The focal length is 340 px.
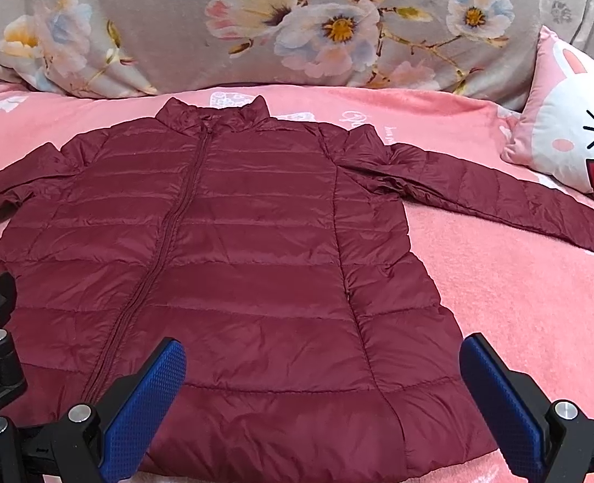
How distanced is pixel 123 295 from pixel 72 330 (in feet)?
0.181

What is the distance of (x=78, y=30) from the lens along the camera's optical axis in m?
0.515

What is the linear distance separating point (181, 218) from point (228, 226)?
0.058 meters

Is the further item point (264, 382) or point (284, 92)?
point (284, 92)

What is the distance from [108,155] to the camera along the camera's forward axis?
1.519ft

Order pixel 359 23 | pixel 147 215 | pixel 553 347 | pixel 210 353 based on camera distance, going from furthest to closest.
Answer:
pixel 359 23, pixel 147 215, pixel 553 347, pixel 210 353

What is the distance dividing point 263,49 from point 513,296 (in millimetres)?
623

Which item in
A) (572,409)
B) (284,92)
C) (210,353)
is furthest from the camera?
(284,92)

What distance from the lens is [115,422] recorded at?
0.220 feet

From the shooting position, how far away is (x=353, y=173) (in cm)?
45.0

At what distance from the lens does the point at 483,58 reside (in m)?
0.623

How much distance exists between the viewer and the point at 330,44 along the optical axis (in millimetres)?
619

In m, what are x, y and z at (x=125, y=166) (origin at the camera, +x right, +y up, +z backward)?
(-0.245, 0.107, -0.435)

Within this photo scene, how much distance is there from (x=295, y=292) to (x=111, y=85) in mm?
684

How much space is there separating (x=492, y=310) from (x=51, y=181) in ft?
1.926

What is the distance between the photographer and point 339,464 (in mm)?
159

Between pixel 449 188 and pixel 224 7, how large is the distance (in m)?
0.527

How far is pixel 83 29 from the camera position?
51.8 cm

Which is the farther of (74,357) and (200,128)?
(200,128)

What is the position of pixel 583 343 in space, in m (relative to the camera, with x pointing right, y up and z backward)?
(0.297, -0.107, -0.251)

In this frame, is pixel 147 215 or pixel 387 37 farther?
pixel 387 37

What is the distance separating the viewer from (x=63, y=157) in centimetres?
43.9

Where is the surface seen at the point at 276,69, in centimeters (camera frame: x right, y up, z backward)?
(-4.9, 36.5, -66.0)
